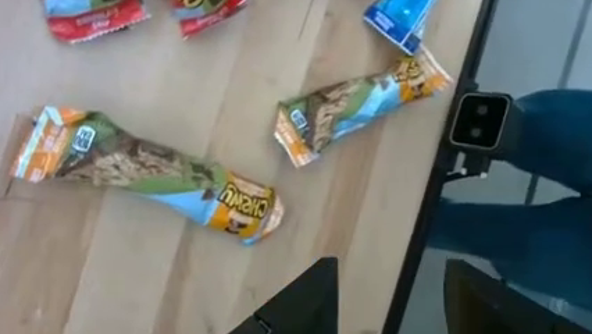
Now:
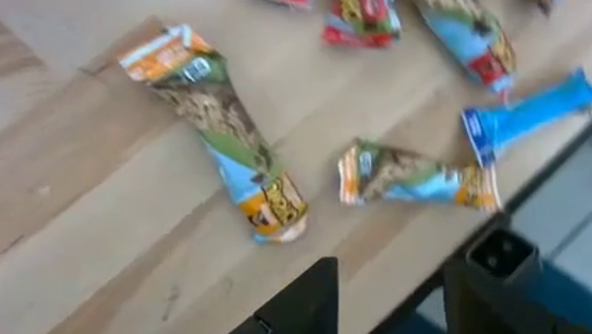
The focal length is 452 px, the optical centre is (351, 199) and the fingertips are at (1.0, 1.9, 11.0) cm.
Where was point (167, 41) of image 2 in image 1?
[41, 130]
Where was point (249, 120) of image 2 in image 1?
[165, 149]
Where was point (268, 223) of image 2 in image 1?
[246, 224]
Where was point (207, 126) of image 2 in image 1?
[128, 180]
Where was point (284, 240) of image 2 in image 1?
[271, 229]
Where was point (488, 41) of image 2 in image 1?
out of view
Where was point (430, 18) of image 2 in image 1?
out of view
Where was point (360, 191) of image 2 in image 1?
[310, 147]
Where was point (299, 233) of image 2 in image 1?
[281, 215]
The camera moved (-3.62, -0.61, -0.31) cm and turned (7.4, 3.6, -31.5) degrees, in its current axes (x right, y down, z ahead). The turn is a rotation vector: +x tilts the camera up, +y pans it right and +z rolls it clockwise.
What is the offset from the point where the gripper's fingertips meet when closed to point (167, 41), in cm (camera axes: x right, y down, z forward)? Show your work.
Match in image 1: (41, 130)
Lens distortion: small
Corrected for the turn = (41, 130) rotated by (-7.4, -3.6, 31.5) degrees = (79, 25)
Disparity in x = 79 - 167 = -88 px
Pixels from centre = 79 - 351 = -272 px
Depth = (focal length × move right - pixels from centre × move ahead) / disparity = (452 × (-3.62) - (-272) × (-0.31)) / (-88) = (-1636.24 - 84.32) / (-88) = -1720.56 / (-88) = 19.6 cm
Right of the camera = (x - centre x) × depth / focal length = (167 - 351) × 19.6 / 452 = -8.0 cm
Down from the camera = (y - centre y) × depth / focal length = (41 - 199) × 19.6 / 452 = -6.9 cm
Offset = (right, down, depth) - fingertips = (-8.0, -6.9, 19.6) - (1.0, 1.9, 11.0) = (-9.0, -8.8, 8.6) cm
If I closed now, would that point be between the fingertips? no
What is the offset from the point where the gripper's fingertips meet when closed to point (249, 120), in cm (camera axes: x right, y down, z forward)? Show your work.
Match in image 1: (165, 149)
Lens distortion: small
Corrected for the turn = (165, 149) rotated by (-7.4, -3.6, 31.5) degrees = (175, 106)
Disparity in x = 175 - 249 = -74 px
Pixels from centre = 175 - 351 = -176 px
Depth = (focal length × move right - pixels from centre × move ahead) / disparity = (452 × (-3.62) - (-176) × (-0.31)) / (-74) = (-1636.24 - 54.56) / (-74) = -1690.8 / (-74) = 22.8 cm
Right of the camera = (x - centre x) × depth / focal length = (249 - 351) × 22.8 / 452 = -5.1 cm
Down from the camera = (y - centre y) × depth / focal length = (120 - 199) × 22.8 / 452 = -4.0 cm
Offset = (right, down, depth) - fingertips = (-5.1, -4.0, 22.8) - (1.0, 1.9, 11.0) = (-6.1, -5.9, 11.8) cm
If I closed now, would that point be between the fingertips? no
